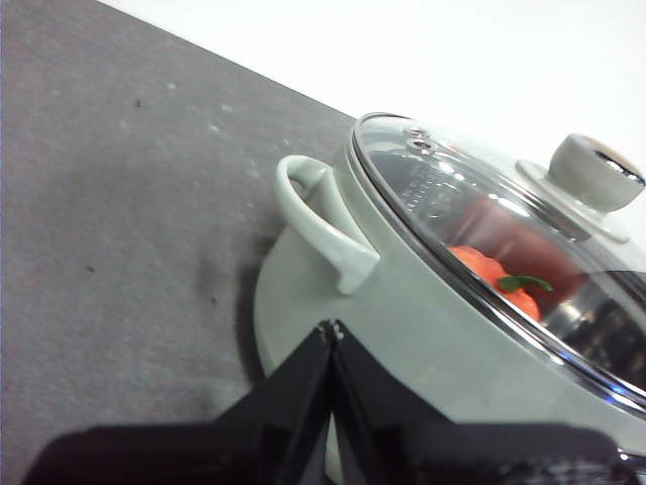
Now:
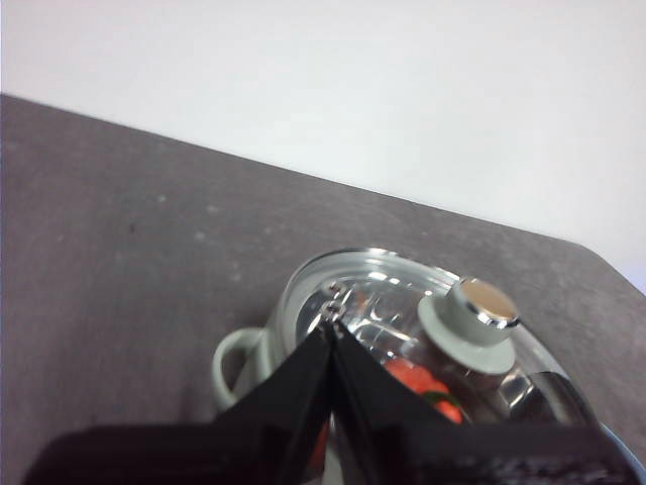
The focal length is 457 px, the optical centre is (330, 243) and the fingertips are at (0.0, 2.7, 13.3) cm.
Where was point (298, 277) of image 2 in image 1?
[364, 125]
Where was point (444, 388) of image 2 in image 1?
[521, 273]
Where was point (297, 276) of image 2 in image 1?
[362, 124]
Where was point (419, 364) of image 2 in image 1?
[489, 255]
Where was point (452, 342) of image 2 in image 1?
[567, 195]
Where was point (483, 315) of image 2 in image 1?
[613, 162]
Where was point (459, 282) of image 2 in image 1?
[573, 133]
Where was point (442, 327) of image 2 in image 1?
[552, 182]
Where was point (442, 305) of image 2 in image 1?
[555, 154]
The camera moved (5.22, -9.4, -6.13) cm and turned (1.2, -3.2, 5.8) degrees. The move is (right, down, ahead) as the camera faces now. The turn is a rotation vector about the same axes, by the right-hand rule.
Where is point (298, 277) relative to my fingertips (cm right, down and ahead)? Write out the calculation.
Same point in image 1: (364, 125)
Lens distortion: small
With the camera's turn undone = (364, 125) rotated by (-1.2, 3.2, -5.8) degrees = (378, 130)
Disparity in y = 130 − 277 = -147 px
Pixels from centre = 130 − 243 = -113 px
Depth = (focal length × move down − pixels from centre × move ahead) / disparity = (457 × (-9.4) − (-113) × (-6.13)) / (-147) = (-4295.8 − 692.69) / (-147) = -4988.49 / (-147) = 33.9 cm
Right of the camera = (x − centre x) × depth / focal length = (298 − 330) × 33.9 / 457 = -2.4 cm
Down from the camera = (y − centre y) × depth / focal length = (277 − 243) × 33.9 / 457 = 2.5 cm
Offset = (right, down, depth) − fingertips = (-2.4, 2.5, 33.9) − (0.0, 2.7, 13.3) = (-2.4, -0.2, 20.6) cm
Between the fingers? no
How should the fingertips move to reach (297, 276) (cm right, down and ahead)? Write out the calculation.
Same point in image 1: (362, 124)
Lens distortion: small
With the camera's turn undone = (362, 124) rotated by (-1.2, 3.2, -5.8) degrees = (376, 130)
Disparity in y = 130 − 276 = -146 px
Pixels from centre = 130 − 243 = -113 px
Depth = (focal length × move down − pixels from centre × move ahead) / disparity = (457 × (-9.4) − (-113) × (-6.13)) / (-146) = (-4295.8 − 692.69) / (-146) = -4988.49 / (-146) = 34.2 cm
Right of the camera = (x − centre x) × depth / focal length = (297 − 330) × 34.2 / 457 = -2.5 cm
Down from the camera = (y − centre y) × depth / focal length = (276 − 243) × 34.2 / 457 = 2.5 cm
Offset = (right, down, depth) − fingertips = (-2.5, 2.5, 34.2) − (0.0, 2.7, 13.3) = (-2.5, -0.2, 20.9) cm
Between the fingers? no
